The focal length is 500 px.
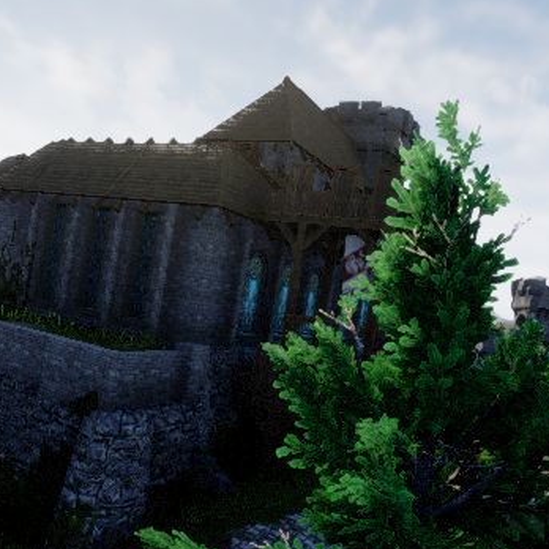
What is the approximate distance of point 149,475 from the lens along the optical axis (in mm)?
17111

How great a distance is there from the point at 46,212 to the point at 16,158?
12.8 m

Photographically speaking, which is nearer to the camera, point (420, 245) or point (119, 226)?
point (420, 245)

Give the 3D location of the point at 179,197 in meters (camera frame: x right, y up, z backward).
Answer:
(-3.88, 3.17, -22.56)

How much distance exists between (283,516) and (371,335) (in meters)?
7.39

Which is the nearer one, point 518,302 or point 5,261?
point 5,261

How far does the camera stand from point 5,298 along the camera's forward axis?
2870 centimetres

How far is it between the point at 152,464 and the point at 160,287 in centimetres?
764

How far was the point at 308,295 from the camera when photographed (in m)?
29.4

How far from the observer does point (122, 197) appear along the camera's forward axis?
24102mm

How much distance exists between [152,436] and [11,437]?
551cm

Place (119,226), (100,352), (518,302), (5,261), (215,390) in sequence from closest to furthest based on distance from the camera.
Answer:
(100,352) → (215,390) → (119,226) → (5,261) → (518,302)

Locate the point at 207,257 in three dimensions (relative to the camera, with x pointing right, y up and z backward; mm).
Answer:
(-2666, 634, -21852)

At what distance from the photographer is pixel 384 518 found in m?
2.92

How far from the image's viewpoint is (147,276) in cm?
2358

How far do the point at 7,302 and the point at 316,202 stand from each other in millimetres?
17340

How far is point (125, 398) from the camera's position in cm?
1775

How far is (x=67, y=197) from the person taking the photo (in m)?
26.7

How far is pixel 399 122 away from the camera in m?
43.3

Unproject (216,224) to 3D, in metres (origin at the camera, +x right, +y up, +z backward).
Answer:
(-2.28, 2.03, -22.03)

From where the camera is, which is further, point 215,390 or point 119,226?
point 119,226

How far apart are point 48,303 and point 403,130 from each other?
106ft

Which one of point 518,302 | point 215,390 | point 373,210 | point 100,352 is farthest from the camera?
point 518,302
